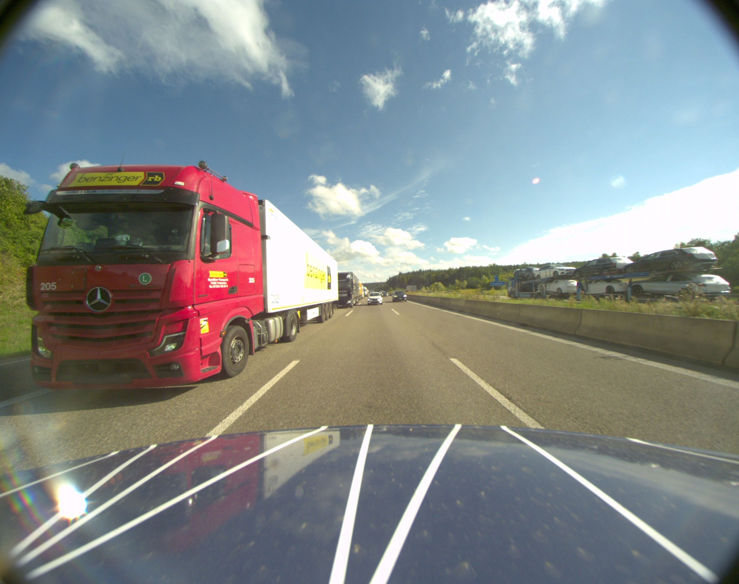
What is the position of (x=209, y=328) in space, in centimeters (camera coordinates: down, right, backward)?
(55, -265, -428)

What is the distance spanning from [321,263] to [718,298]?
491 inches

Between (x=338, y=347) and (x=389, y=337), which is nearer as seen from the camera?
(x=338, y=347)

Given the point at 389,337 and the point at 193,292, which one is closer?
the point at 193,292

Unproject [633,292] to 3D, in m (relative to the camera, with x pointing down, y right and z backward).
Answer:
(-0.15, 18.52, -18.27)

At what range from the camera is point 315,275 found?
1183 cm

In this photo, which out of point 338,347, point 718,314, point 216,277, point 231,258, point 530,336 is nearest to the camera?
point 718,314

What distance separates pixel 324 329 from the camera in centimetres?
1227

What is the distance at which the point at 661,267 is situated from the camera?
53.7 feet

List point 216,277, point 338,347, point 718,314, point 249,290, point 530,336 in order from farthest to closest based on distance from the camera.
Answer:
point 530,336 > point 338,347 > point 249,290 > point 216,277 > point 718,314

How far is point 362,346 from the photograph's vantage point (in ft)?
26.2

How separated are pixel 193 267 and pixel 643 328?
9.88 meters

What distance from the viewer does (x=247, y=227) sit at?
5.60 metres

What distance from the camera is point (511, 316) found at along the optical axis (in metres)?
12.4

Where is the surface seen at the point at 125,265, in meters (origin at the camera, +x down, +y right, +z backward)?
(-0.42, -3.48, -3.67)

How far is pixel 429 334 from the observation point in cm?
1001

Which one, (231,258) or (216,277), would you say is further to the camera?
(231,258)

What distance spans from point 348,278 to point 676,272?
23.6 meters

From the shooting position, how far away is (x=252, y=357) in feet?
19.0

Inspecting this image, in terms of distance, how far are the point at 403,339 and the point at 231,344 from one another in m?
5.90

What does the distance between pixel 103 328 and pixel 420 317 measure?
46.8ft

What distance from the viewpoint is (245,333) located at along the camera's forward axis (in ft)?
18.1

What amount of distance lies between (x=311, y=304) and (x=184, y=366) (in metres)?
7.27
